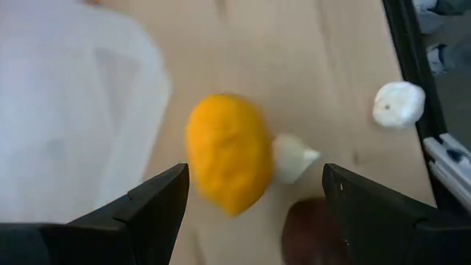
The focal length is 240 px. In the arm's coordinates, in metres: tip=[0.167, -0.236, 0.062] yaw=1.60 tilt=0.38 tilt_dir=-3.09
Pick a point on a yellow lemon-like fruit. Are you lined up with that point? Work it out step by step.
Yellow lemon-like fruit: at (229, 162)
Where the gripper would land: (255, 169)
Gap right in the picture ≈ -0.015 m
Gap up in the picture ≈ 0.004 m
Picture right, in the arm's axes = (cos(yaw), sin(yaw)) = (cos(1.60), sin(1.60)) = (-0.029, 1.000)
Picture up, in the arm's axes = (-sin(yaw), cos(yaw)) = (-1.000, -0.029)
Move = gap right · picture right + gap up · picture up = -0.015 · (-0.029, 1.000) + 0.004 · (-1.000, -0.029) = (-0.004, -0.015) m
New position = tip + move = (0.167, -0.236) + (-0.004, -0.015) = (0.163, -0.251) m
Length of the move = √((-0.004)² + (-0.015)²) = 0.016 m
Lined up (within 0.02 m)? 0.016 < 0.02, so yes
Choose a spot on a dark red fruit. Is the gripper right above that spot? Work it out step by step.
Dark red fruit: at (316, 232)
Where the gripper would land: (255, 169)
Gap right in the picture ≈ 0.038 m
Gap up in the picture ≈ -0.039 m
Picture right, in the arm's axes = (cos(yaw), sin(yaw)) = (cos(1.60), sin(1.60)) = (-0.029, 1.000)
Picture up, in the arm's axes = (-sin(yaw), cos(yaw)) = (-1.000, -0.029)
Move = gap right · picture right + gap up · picture up = 0.038 · (-0.029, 1.000) + (-0.039) · (-1.000, -0.029) = (0.038, 0.039) m
New position = tip + move = (0.167, -0.236) + (0.038, 0.039) = (0.205, -0.197) m
Length of the move = √(0.038² + 0.039²) = 0.054 m
Lined up (within 0.02 m)? 0.054 ≥ 0.02, so no
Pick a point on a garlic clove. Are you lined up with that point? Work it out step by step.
Garlic clove: at (295, 156)
Where the gripper would land: (255, 169)
Gap right in the picture ≈ 0.034 m
Gap up in the picture ≈ 0.005 m
Picture right, in the arm's axes = (cos(yaw), sin(yaw)) = (cos(1.60), sin(1.60)) = (-0.029, 1.000)
Picture up, in the arm's axes = (-sin(yaw), cos(yaw)) = (-1.000, -0.029)
Move = gap right · picture right + gap up · picture up = 0.034 · (-0.029, 1.000) + 0.005 · (-1.000, -0.029) = (-0.006, 0.034) m
New position = tip + move = (0.167, -0.236) + (-0.006, 0.034) = (0.161, -0.202) m
Length of the move = √((-0.006)² + 0.034²) = 0.035 m
Lined up (within 0.02 m)? 0.035 ≥ 0.02, so no
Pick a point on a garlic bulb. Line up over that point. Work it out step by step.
Garlic bulb: at (398, 104)
Where the gripper would land: (255, 169)
Gap right in the picture ≈ 0.098 m
Gap up in the picture ≈ 0.040 m
Picture right, in the arm's axes = (cos(yaw), sin(yaw)) = (cos(1.60), sin(1.60)) = (-0.029, 1.000)
Picture up, in the arm's axes = (-sin(yaw), cos(yaw)) = (-1.000, -0.029)
Move = gap right · picture right + gap up · picture up = 0.098 · (-0.029, 1.000) + 0.040 · (-1.000, -0.029) = (-0.043, 0.097) m
New position = tip + move = (0.167, -0.236) + (-0.043, 0.097) = (0.124, -0.139) m
Length of the move = √((-0.043)² + 0.097²) = 0.106 m
Lined up to begin with (within 0.02 m)? 0.106 ≥ 0.02, so no
